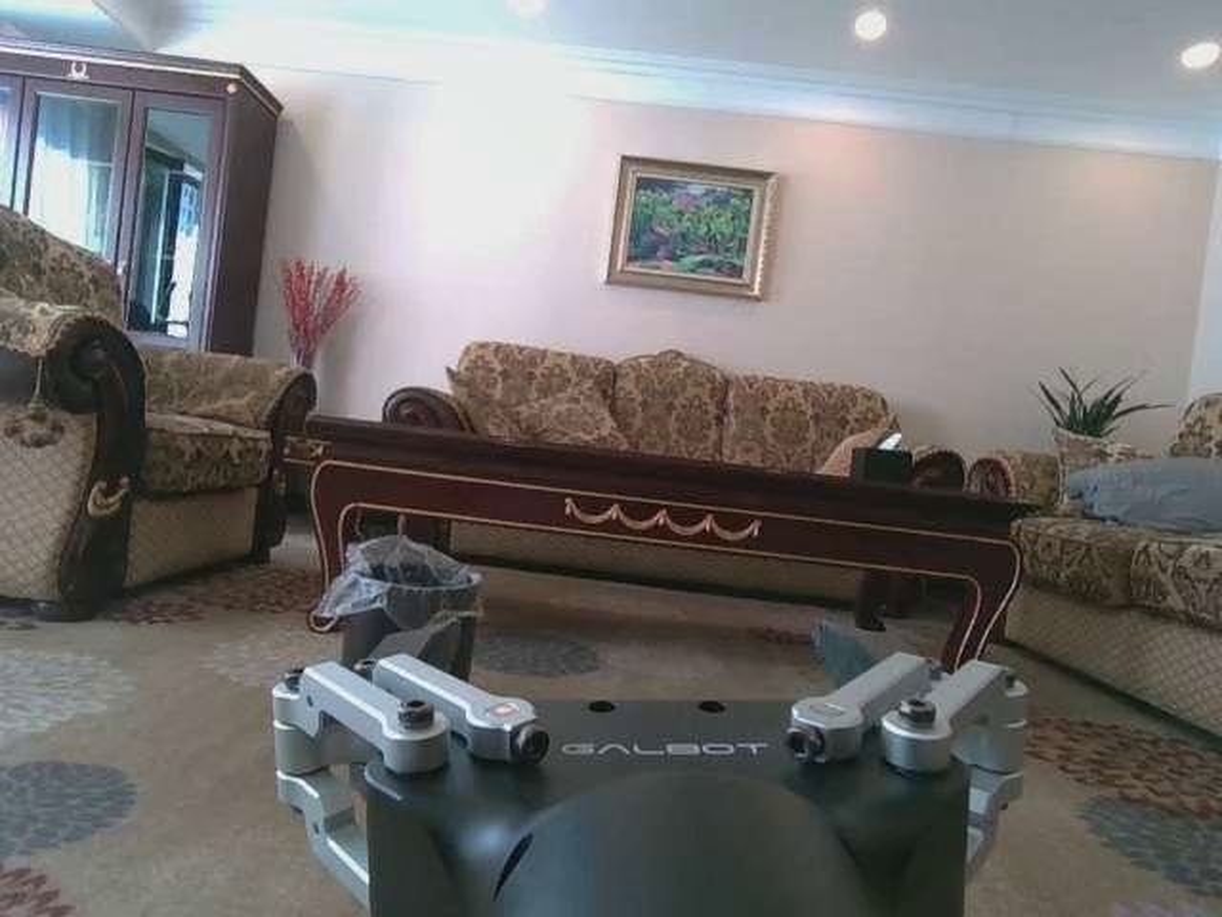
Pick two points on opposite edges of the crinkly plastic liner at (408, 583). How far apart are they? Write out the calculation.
True size: about 22.0 cm
Endpoints: (341, 574), (478, 593)
Size in pixels = sqrt((478 - 341)^2 + (593 - 574)^2) = 138 px
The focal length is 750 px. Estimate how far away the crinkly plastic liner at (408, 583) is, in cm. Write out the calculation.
Distance = focal length * true size / size in pixels = 750 * 22.0 / 138 = 119.6 cm
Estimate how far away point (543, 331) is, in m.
3.87
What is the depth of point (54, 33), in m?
3.86
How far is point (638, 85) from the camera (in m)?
3.82
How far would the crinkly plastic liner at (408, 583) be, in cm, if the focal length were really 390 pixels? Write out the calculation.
Distance = focal length * true size / size in pixels = 390 * 22.0 / 138 = 62.2 cm
